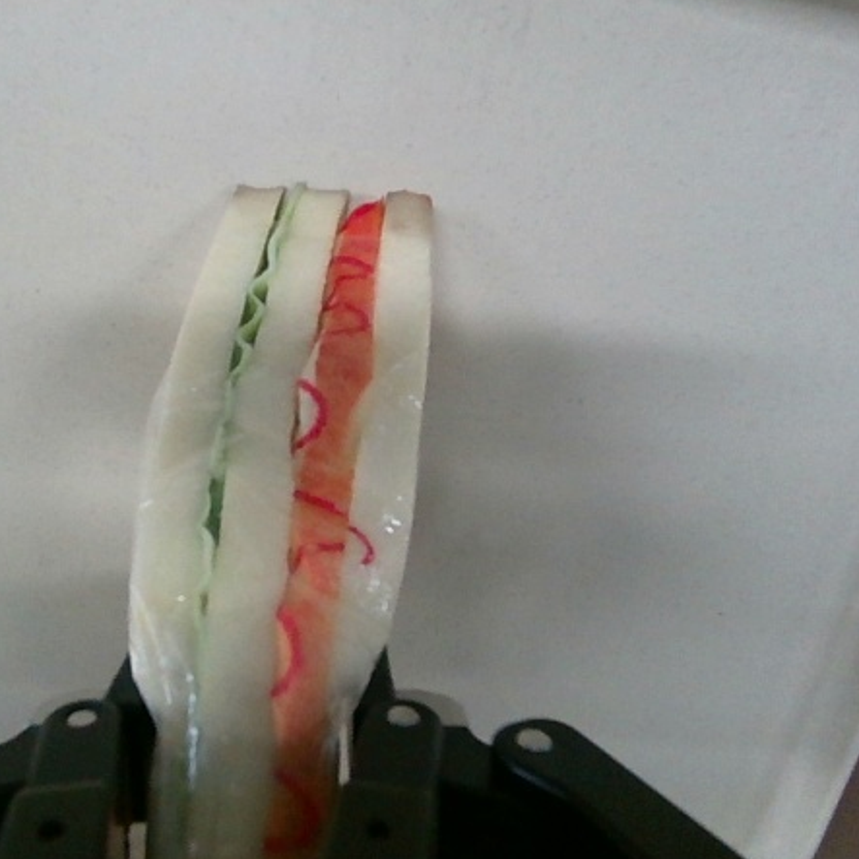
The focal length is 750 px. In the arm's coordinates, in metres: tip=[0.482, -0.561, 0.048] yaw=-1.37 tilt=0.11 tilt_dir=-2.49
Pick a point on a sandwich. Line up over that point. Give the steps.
Sandwich: at (280, 520)
Going straight down, the gripper lands at: (267, 654)
Gap right in the picture ~ 0.005 m
Gap up in the picture ~ 0.043 m
Picture right, in the arm's axes = (cos(yaw), sin(yaw)) = (cos(-1.37), sin(-1.37)) = (0.199, -0.980)
Picture up, in the arm's axes = (-sin(yaw), cos(yaw)) = (0.980, 0.199)
Move = gap right * picture right + gap up * picture up = 0.005 * (0.199, -0.980) + 0.043 * (0.980, 0.199) = (0.043, 0.004) m
New position = tip + move = (0.482, -0.561) + (0.043, 0.004) = (0.525, -0.557) m
Length of the move = sqrt(0.043**2 + 0.004**2) = 0.043 m
Lined up to begin with (within 0.02 m)? 0.043 >= 0.02, so no
